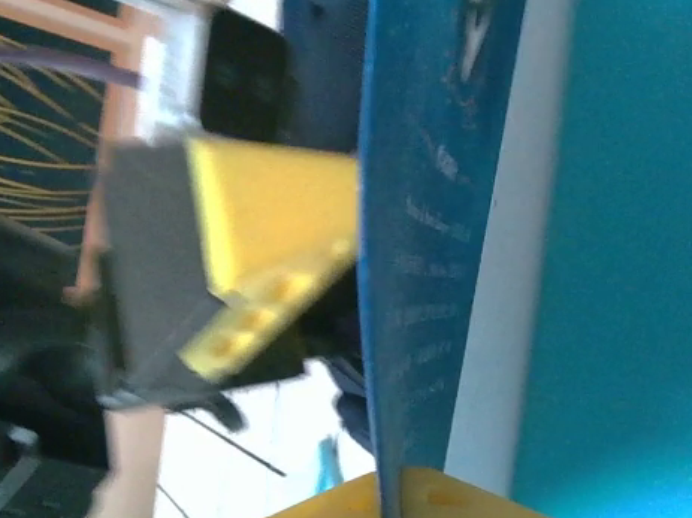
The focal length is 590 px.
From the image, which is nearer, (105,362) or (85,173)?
(105,362)

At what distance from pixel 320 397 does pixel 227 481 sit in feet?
0.612

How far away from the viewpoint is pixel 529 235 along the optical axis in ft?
0.653

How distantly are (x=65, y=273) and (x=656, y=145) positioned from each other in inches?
8.40

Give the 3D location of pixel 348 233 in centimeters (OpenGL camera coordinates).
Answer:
(0.1, 0.5, -12.7)

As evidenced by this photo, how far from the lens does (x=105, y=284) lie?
0.502 feet

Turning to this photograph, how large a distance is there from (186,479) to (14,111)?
479 mm

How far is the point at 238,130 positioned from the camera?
0.704 feet

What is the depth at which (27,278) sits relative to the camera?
0.216 metres

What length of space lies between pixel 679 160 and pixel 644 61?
3.6 centimetres

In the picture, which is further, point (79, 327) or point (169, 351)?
point (79, 327)

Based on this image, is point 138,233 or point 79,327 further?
point 79,327

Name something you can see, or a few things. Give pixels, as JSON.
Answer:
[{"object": "book", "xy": [431, 218]}]

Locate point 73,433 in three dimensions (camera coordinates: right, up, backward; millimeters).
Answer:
(-113, -73, -249)

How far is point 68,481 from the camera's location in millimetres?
245

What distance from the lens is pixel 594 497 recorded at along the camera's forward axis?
0.188m

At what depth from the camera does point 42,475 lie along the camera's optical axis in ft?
0.788

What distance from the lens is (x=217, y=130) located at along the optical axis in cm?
20.8
